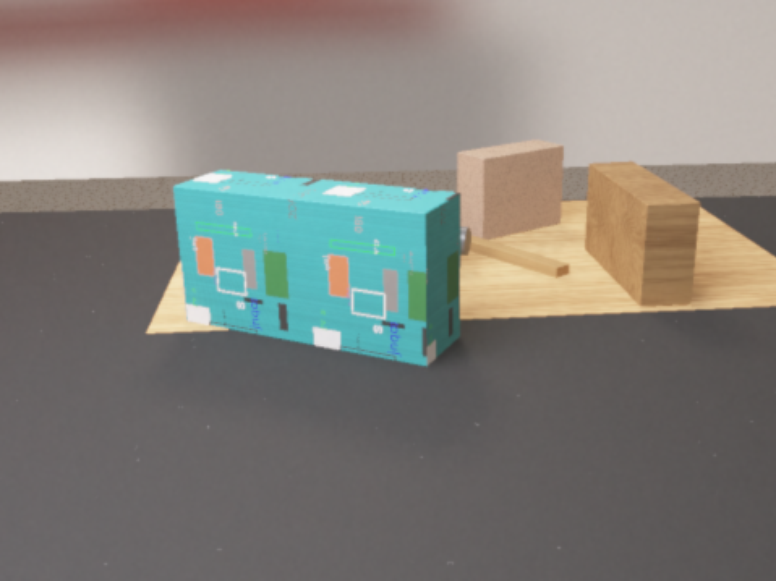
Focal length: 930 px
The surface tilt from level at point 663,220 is 90 deg.
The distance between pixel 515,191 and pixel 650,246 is 0.259 metres.
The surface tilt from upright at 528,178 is 0 deg.
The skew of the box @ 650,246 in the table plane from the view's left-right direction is 85 deg.
